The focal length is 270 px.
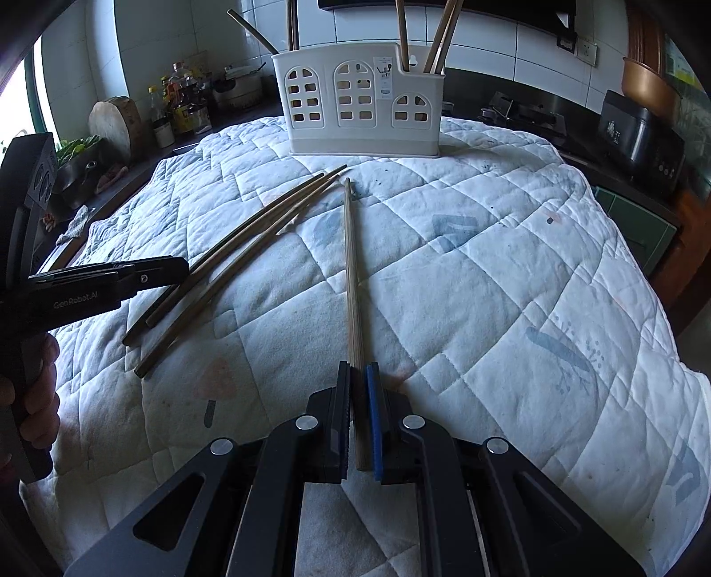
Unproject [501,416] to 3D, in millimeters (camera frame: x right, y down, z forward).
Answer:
(69, 54, 108)

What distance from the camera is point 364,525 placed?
8.4 cm

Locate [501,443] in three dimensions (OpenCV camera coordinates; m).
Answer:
(0.042, 0.040, 0.062)

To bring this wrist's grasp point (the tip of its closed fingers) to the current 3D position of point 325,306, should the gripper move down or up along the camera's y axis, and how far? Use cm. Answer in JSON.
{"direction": "up", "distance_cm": 3.4}

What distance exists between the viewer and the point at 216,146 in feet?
1.344

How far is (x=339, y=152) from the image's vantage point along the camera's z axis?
299mm

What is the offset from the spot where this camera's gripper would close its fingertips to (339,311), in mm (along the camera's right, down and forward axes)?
(-9, -31, 23)

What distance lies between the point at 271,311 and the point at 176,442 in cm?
9.4

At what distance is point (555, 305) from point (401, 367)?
0.369 feet

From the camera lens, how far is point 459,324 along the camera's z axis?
142 millimetres

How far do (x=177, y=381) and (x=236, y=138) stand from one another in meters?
0.489

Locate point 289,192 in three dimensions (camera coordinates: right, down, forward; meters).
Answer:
(-0.060, -0.101, 0.233)

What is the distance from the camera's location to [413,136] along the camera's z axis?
0.873 ft

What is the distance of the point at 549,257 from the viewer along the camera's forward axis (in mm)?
170

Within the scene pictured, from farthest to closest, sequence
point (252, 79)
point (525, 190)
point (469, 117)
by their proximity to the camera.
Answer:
point (252, 79)
point (469, 117)
point (525, 190)

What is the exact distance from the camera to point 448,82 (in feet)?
2.267

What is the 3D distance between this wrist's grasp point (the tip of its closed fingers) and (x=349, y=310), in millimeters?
38

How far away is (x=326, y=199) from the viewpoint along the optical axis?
229 mm

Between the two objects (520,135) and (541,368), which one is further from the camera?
(520,135)

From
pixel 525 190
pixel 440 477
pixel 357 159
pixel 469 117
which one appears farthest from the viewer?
pixel 469 117

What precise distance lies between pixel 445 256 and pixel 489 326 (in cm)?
5.9

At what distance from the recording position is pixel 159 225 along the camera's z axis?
9.54 inches

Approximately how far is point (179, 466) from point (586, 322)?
253 millimetres

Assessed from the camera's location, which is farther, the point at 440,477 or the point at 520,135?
the point at 520,135

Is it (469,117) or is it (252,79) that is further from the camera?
(252,79)

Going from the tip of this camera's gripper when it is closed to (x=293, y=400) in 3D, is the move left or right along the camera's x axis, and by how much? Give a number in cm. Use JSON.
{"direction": "left", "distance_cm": 3.0}

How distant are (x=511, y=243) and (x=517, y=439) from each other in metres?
0.144
